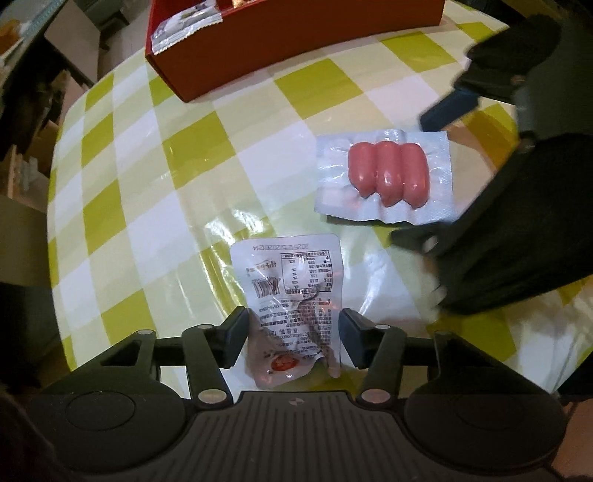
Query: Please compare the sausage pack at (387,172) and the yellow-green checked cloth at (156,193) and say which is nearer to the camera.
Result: sausage pack
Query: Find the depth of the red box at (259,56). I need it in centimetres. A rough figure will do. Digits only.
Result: 19
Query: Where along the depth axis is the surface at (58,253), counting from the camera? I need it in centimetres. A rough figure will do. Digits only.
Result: 21
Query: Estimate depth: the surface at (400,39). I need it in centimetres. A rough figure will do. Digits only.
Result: 19
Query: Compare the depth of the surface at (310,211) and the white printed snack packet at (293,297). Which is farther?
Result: surface at (310,211)
